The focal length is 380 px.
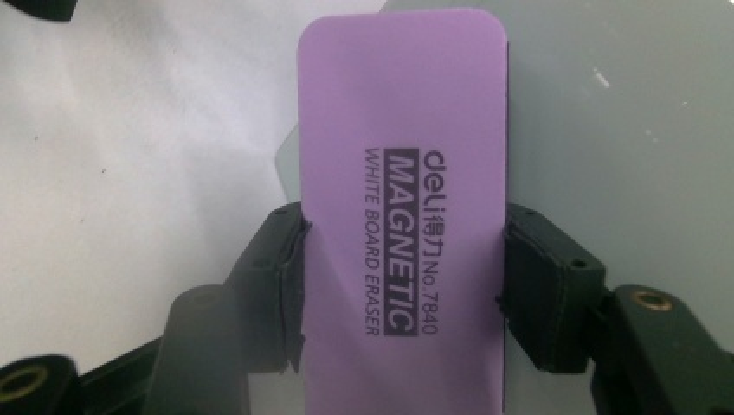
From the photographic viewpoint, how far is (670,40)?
9.9cm

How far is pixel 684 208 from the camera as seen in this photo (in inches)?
3.84

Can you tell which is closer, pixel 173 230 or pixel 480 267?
pixel 480 267

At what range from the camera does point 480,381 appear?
79 mm

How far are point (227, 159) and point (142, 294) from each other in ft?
0.246

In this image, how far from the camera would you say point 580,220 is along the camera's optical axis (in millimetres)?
112

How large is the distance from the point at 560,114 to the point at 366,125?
70 mm

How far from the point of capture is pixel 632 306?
0.062 meters

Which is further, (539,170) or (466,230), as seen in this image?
(539,170)

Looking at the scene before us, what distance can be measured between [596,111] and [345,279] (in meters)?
0.089

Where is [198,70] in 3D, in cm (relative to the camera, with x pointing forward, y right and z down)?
(21.4, -9.6, -7.8)

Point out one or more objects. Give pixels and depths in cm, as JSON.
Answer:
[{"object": "purple eraser", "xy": [402, 215], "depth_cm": 7.9}]

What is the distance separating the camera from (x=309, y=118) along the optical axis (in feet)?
0.271

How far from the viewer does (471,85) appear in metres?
0.078

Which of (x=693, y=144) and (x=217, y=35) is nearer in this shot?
(x=693, y=144)

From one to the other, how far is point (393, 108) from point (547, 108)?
6.4 cm

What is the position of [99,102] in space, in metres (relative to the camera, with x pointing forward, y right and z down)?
(0.188, -0.134, -0.052)

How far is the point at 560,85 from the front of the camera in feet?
0.378
